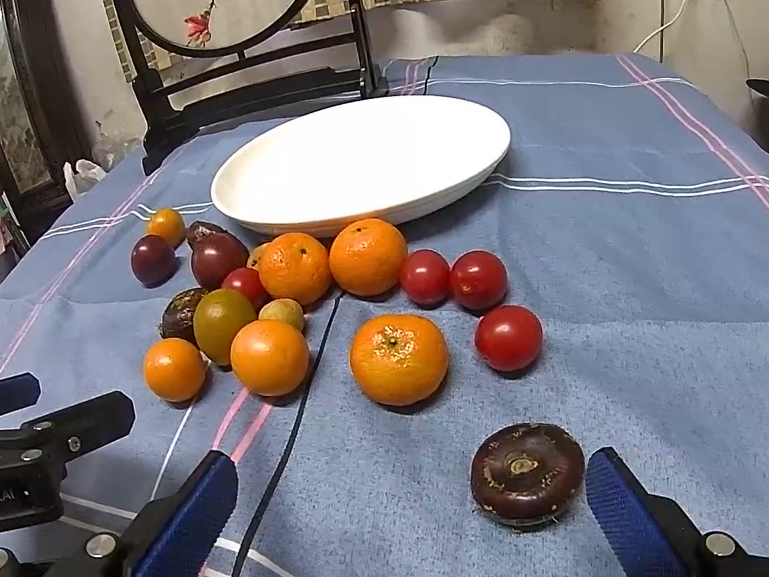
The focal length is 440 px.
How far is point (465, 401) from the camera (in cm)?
19.3
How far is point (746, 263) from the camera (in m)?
0.217
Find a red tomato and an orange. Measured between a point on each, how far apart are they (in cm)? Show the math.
Red tomato: pixel (510, 336), depth ≈ 18.7 cm
Orange: pixel (401, 358), depth ≈ 18.1 cm
Difference in the image plane ≈ 4.8 cm
Depth difference = 18.7 - 18.1 = 0.6 cm
Distance = √(difference in the image plane² + depth difference²) = √(4.8² + 0.6²) = 4.8 cm
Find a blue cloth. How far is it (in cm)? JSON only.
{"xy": [722, 339], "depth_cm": 18.2}
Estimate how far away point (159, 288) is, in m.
0.298
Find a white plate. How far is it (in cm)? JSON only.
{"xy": [396, 157], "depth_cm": 37.1}
